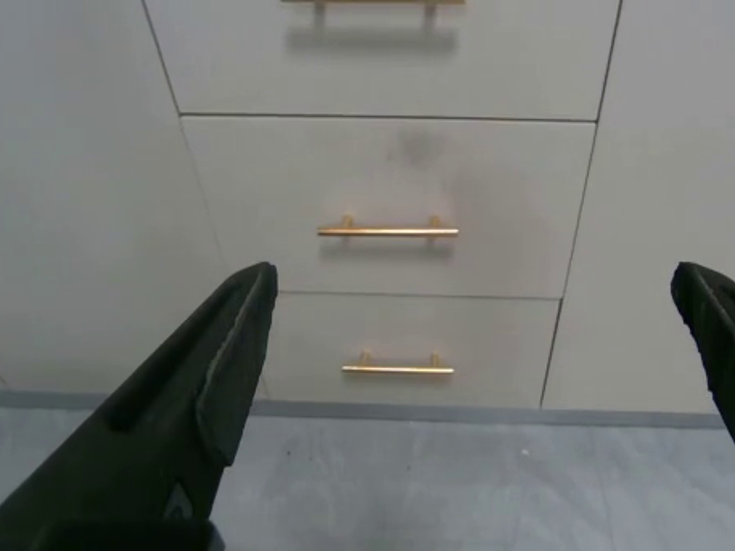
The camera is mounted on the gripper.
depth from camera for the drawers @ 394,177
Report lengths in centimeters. Its depth is about 54.0 centimeters.
